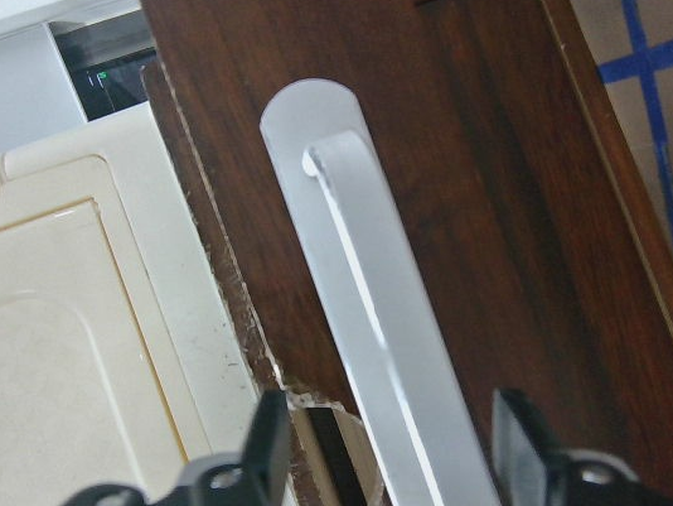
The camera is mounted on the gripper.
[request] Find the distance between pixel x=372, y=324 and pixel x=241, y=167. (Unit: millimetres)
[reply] 65 mm
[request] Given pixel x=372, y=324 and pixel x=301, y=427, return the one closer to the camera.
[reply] pixel x=372, y=324
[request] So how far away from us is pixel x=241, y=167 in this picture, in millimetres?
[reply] 173 mm
